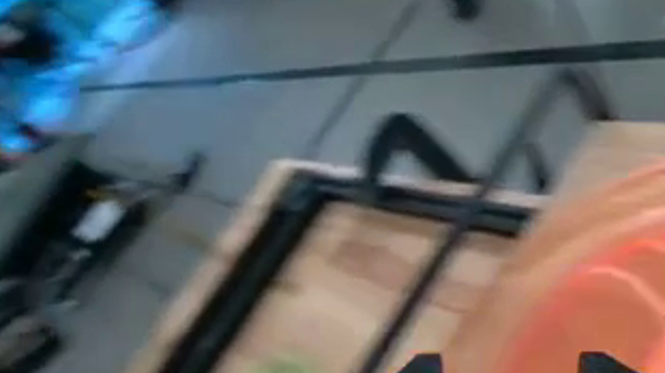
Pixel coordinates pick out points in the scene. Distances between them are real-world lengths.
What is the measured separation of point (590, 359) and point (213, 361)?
0.635 m

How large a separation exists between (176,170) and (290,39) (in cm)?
99.5

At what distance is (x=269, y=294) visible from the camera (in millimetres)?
704

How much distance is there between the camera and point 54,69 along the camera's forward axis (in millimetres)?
5829

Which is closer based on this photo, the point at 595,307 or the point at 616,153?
the point at 595,307

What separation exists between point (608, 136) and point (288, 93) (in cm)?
349.6

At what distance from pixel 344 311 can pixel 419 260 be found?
8.3 centimetres

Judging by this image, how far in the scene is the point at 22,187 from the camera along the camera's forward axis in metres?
1.151

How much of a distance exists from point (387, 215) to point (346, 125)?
7.756 feet

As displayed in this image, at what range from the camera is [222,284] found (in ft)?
2.456

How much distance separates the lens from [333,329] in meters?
0.590

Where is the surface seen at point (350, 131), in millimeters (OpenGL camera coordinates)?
(86, 219, -2915)

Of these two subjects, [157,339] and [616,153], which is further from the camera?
[157,339]

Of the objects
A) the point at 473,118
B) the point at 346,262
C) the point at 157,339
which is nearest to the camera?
the point at 346,262

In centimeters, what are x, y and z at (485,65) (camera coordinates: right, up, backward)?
(54.9, 43.0, -247.2)

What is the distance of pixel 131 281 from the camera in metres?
3.384

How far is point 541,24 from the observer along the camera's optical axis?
236.1 cm

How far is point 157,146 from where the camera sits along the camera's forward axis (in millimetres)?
4705

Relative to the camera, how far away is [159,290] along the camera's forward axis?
309.8 centimetres

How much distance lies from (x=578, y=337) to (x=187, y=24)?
631.5cm

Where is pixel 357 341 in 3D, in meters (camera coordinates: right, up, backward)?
(0.021, -0.126, -0.557)

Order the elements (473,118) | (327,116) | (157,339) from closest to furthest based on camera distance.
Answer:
(157,339), (473,118), (327,116)

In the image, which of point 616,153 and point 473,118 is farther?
point 473,118
